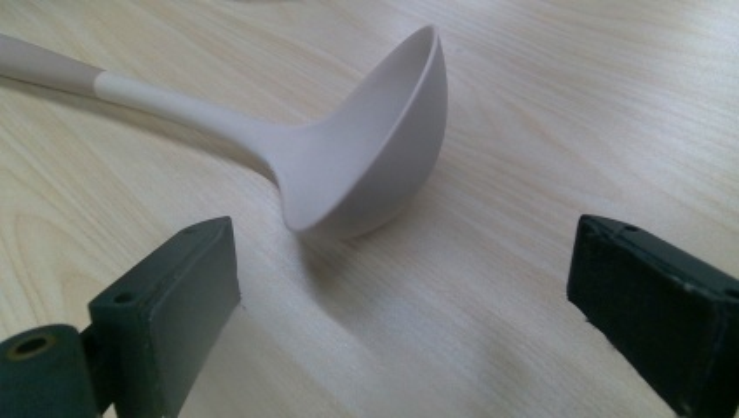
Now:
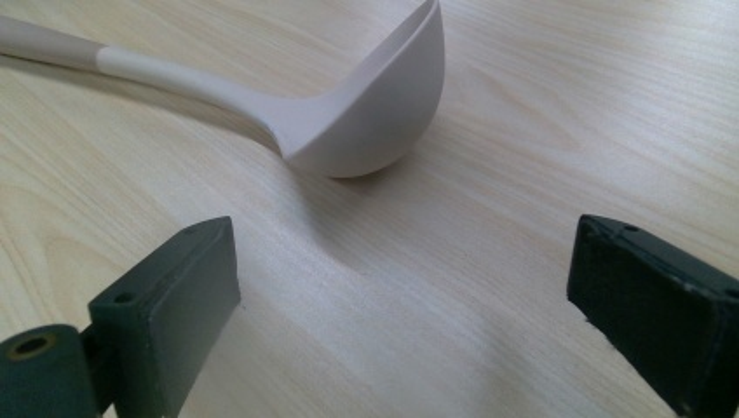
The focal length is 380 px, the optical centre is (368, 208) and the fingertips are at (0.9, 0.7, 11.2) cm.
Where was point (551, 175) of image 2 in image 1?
[564, 210]
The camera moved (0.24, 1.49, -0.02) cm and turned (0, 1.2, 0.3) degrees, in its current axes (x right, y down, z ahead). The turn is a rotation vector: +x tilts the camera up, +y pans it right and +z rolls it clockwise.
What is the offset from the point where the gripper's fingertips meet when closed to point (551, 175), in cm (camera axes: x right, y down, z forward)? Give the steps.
In image 1: (564, 210)
Lens distortion: small
With the camera's turn undone = (564, 210) rotated by (0, -1.2, -0.3) degrees = (554, 209)
Parallax in y = 209 - 175 = 34 px
Pixels from centre = 209 - 208 = 1 px
Depth = (focal length × move down - pixels from centre × move ahead) / parallax = (380 × 1.49 - 1 × (-0.02)) / 34 = (566.2 - (-0.02)) / 34 = 566.22 / 34 = 16.7 cm
Right of the camera = (x - centre x) × depth / focal length = (551 - 368) × 16.7 / 380 = 8.0 cm
Down from the camera = (y - centre y) × depth / focal length = (175 - 208) × 16.7 / 380 = -1.5 cm
Offset = (right, down, depth) - fingertips = (8.0, -1.5, 16.7) - (0.9, 0.7, 11.2) = (7.1, -2.2, 5.5) cm
Between the fingers? no
